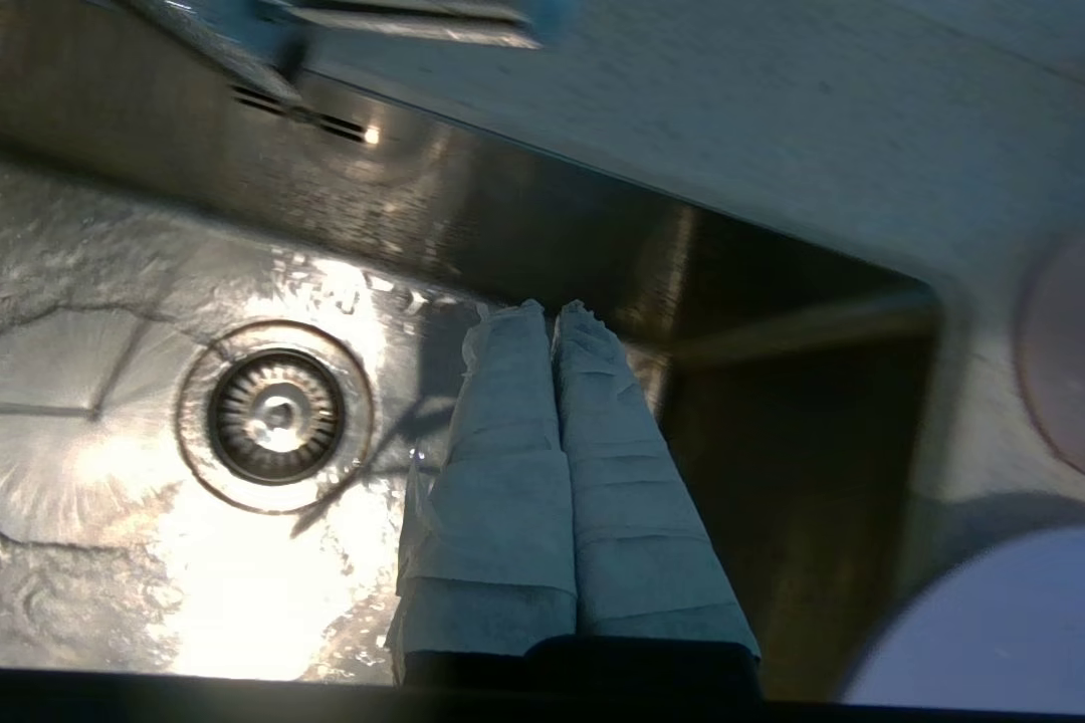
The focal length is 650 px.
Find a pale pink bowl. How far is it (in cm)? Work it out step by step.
Location: (1077, 352)
Edges: (1068, 238), (1068, 464)
Size in the image = 464 - 238 = 226 px
True size ≈ 9.0 cm
Depth = focal length · true size / size in the image = 650 · 9.0 / 226 = 25.9 cm
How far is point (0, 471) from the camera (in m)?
0.381
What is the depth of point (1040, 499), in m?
0.247
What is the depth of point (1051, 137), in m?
0.261
